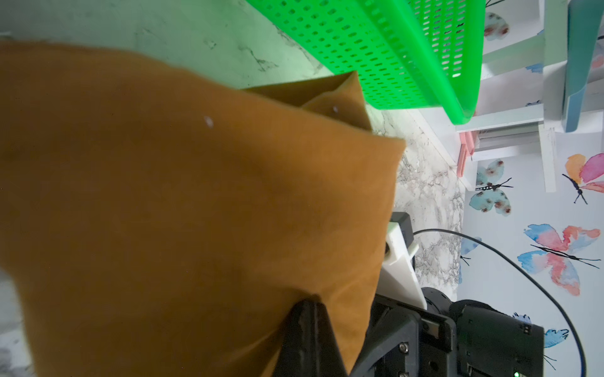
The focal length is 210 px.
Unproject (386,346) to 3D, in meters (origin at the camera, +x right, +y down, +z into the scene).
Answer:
(0.056, 0.100, 0.146)

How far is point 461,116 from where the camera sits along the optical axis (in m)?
0.194

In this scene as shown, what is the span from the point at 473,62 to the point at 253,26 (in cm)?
23.9

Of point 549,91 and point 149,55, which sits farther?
point 549,91

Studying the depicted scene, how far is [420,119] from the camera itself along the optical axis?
36.0 centimetres

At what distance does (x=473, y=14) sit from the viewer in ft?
0.790

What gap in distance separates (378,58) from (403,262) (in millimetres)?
154

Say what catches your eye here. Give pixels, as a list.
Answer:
- cloth (196, 195)

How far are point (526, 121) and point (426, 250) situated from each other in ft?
0.960

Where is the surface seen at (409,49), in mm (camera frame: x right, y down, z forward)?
(63, -81, 127)

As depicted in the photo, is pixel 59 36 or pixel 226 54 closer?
pixel 59 36

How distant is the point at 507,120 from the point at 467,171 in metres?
0.173

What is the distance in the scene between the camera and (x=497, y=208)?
0.605m

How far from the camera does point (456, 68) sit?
0.243 metres

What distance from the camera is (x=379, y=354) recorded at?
14.4 centimetres

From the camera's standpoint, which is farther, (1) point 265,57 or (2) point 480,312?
(2) point 480,312

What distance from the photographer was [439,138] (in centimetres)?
40.9

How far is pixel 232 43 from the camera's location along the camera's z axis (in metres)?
0.146
